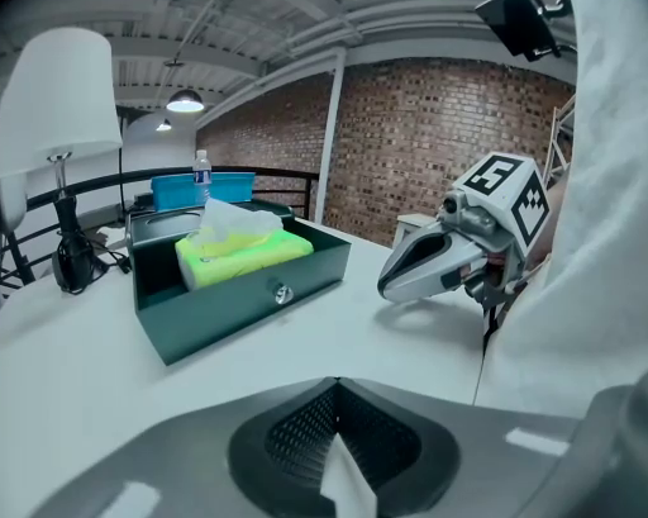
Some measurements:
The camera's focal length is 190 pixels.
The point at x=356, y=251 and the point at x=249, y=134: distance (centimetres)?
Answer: About 386.7 centimetres, straight-line.
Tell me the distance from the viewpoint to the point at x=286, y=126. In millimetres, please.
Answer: Its depth is about 2614 millimetres.
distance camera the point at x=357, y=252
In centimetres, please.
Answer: I'd say 39.9 centimetres.
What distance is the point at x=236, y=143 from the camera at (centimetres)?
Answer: The point at x=236, y=143 sits about 348.7 centimetres away.
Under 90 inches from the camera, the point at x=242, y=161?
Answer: Nope
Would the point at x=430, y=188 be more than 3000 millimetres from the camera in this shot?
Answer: Nope
